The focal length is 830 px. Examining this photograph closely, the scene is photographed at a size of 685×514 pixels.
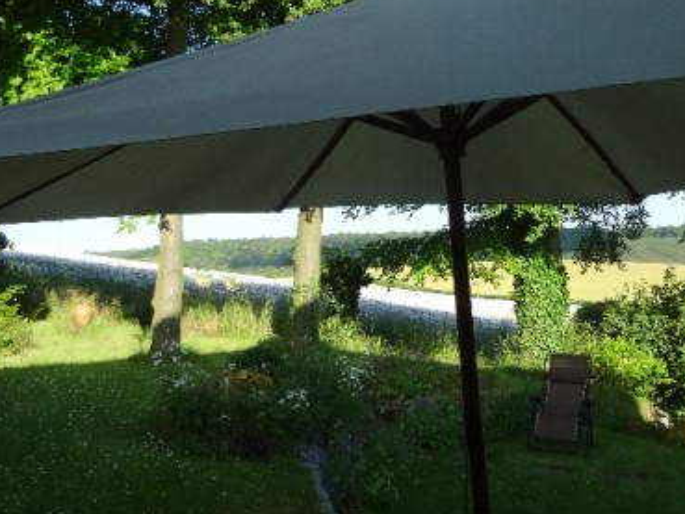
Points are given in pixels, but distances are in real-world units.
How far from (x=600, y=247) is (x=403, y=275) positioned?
4.01 meters

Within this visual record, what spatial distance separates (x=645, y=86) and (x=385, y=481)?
4.49 metres

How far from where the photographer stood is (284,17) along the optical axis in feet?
50.6

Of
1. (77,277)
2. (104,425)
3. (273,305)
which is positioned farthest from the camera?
(77,277)

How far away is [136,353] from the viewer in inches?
525

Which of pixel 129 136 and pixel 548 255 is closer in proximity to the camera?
pixel 129 136

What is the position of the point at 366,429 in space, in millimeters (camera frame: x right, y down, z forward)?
(250, 1818, 8791)

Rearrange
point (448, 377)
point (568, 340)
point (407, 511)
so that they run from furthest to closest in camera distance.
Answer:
point (568, 340) → point (448, 377) → point (407, 511)

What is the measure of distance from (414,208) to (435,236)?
90 cm

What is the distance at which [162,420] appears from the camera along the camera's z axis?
7.70 m

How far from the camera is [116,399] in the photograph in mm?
9152

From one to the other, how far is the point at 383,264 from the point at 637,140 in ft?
44.5

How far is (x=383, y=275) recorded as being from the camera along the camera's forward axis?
17525 millimetres

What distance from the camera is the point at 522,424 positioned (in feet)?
32.3

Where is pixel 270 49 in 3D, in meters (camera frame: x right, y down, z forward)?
(-0.19, -0.56, 2.20)

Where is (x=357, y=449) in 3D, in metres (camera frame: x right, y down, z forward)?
(0.13, 1.78, 7.71)

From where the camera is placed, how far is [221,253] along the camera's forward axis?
3331 cm

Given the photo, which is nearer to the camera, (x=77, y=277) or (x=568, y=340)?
(x=568, y=340)

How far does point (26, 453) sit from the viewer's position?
6.80m

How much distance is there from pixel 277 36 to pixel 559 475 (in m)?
6.75

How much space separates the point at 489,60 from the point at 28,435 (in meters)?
6.85

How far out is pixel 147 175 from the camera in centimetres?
361

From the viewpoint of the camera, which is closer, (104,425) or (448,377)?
(104,425)
